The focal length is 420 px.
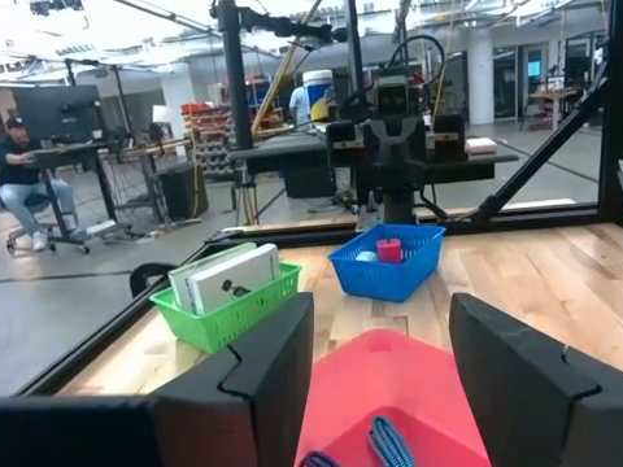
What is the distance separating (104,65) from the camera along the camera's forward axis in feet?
13.669

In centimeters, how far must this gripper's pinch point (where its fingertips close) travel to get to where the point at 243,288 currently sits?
40.2

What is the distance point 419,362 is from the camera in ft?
1.117

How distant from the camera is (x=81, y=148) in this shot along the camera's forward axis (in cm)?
345.0

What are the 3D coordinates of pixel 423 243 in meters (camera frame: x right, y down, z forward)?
(0.162, 0.014, 0.596)

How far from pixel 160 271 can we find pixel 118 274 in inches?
87.49

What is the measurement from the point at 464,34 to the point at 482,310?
4.071 meters

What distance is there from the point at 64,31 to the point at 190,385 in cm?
498.5

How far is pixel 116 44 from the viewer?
414.8 cm

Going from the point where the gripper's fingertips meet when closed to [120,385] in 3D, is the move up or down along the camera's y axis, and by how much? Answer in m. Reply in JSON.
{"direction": "down", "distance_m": 0.140}

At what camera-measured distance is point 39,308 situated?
2.461m

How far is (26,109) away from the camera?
3.288 m

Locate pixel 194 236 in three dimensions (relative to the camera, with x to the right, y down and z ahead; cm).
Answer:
(-83.8, 2.4, 310.2)

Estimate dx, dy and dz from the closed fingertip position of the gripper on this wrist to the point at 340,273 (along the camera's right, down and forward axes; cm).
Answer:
(2.0, 3.2, 44.3)

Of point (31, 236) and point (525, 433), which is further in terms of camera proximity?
point (31, 236)

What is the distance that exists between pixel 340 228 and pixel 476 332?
68.8 cm

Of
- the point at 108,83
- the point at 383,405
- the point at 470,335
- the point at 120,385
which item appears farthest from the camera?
the point at 108,83

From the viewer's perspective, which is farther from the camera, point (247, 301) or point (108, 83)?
point (108, 83)

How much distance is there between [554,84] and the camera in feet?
11.954

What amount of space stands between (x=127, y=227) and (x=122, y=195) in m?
0.612

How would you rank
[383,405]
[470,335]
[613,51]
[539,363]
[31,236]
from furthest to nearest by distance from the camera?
[31,236], [613,51], [383,405], [470,335], [539,363]

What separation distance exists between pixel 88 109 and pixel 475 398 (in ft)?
13.299

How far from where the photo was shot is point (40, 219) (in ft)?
11.996

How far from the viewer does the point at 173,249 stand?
2937 millimetres

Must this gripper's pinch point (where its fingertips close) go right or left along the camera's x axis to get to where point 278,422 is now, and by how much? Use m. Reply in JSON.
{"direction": "left", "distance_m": 0.024}

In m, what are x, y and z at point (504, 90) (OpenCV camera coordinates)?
(1.743, -1.298, 3.667)
